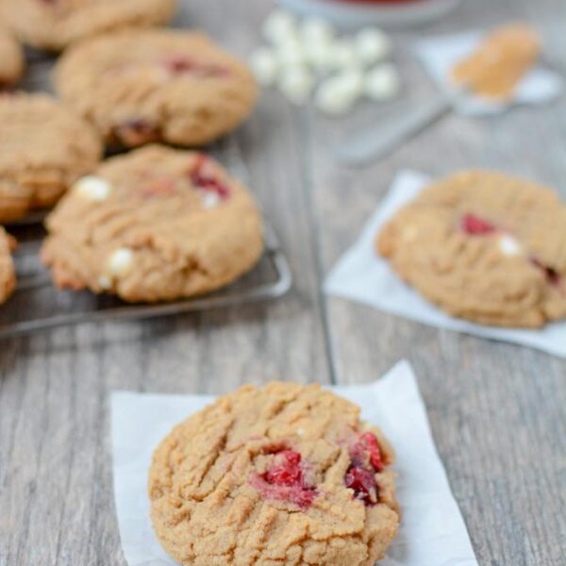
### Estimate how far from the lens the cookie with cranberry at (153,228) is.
around 416 millimetres

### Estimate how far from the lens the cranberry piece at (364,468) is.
around 369 millimetres

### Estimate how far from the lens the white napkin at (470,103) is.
around 518 millimetres

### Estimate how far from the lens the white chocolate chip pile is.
around 531 millimetres

